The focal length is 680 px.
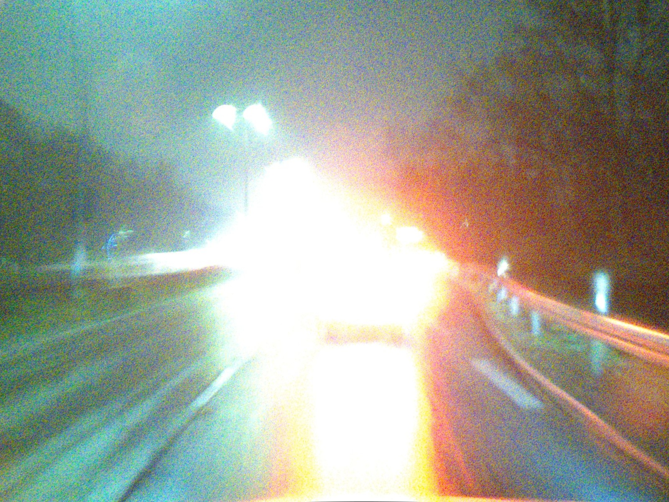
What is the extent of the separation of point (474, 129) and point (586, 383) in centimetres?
2244

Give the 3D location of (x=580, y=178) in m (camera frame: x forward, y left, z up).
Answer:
(26.93, -9.98, 2.81)

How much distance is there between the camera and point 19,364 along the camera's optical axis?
8932 mm

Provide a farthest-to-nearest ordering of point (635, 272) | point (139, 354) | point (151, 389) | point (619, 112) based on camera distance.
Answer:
point (619, 112) > point (635, 272) > point (139, 354) > point (151, 389)

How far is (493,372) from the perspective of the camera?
27.8 ft

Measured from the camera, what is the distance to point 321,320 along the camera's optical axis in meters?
11.4

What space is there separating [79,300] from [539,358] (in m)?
11.1

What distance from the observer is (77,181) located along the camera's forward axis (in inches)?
671

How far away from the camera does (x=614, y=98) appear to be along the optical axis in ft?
74.8

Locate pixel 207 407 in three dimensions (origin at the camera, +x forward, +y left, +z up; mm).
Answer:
(6778, 1258, -1482)

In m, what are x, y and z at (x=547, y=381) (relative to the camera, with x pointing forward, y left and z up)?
(7.97, -2.54, -1.49)

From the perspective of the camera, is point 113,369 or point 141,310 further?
point 141,310

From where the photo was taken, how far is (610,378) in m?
8.21

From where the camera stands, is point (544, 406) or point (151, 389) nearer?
point (544, 406)

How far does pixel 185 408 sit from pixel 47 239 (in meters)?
43.2

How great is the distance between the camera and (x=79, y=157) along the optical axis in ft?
55.9

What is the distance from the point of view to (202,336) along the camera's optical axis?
12.1m

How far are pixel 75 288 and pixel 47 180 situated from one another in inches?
1318

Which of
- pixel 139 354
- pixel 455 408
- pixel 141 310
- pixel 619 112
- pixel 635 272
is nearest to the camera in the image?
pixel 455 408

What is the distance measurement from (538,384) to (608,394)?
924 mm

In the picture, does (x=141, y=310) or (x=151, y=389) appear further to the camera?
(x=141, y=310)

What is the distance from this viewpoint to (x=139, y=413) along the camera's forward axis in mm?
6287

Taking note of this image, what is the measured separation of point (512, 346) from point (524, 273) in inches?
831
